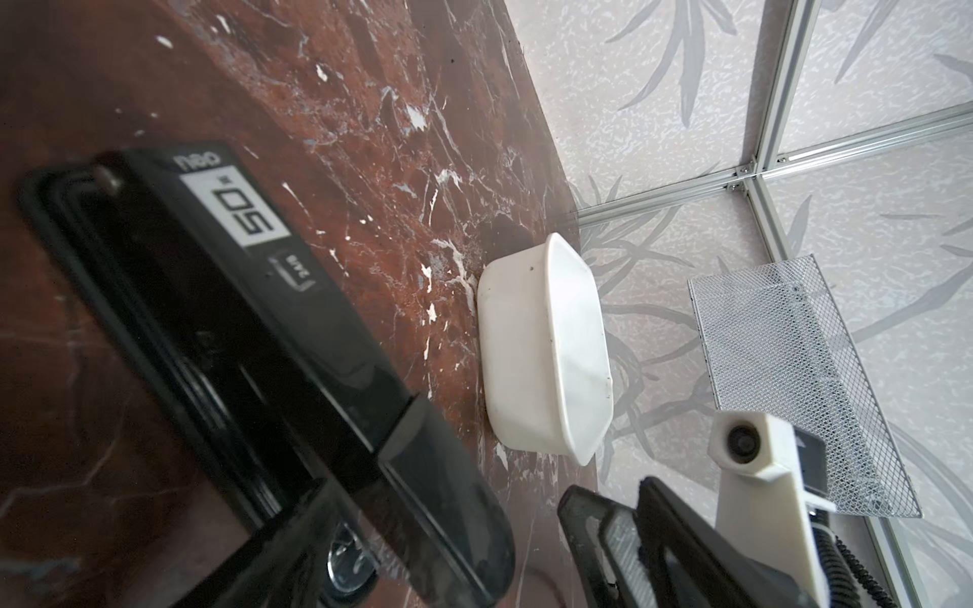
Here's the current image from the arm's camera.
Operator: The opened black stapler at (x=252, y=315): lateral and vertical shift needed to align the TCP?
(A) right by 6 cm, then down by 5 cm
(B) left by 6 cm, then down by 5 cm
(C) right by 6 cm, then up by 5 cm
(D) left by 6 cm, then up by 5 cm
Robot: (D)
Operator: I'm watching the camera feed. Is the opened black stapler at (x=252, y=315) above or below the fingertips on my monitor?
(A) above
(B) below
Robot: (A)
